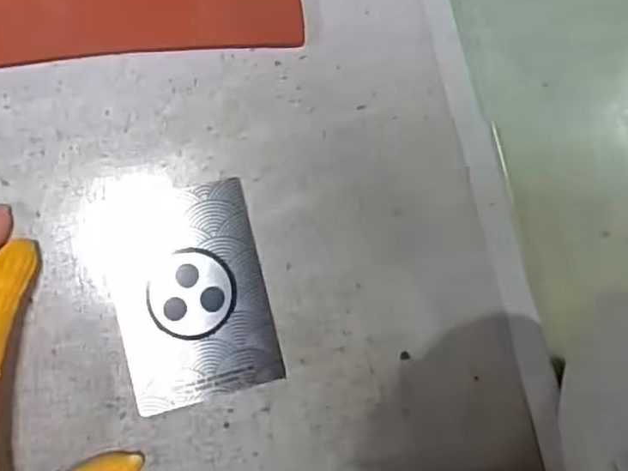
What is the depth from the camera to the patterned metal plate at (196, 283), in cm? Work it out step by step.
Edge pixels: (165, 194), (213, 397)
Real span across the view ≈ 8.8 cm
Span in the image = √((213 − 165)² + (397 − 194)²) = 209 px
Focal length ≈ 660 px
Depth = focal length × real span / span in the image = 660 × 8.8 / 209 = 27.8 cm
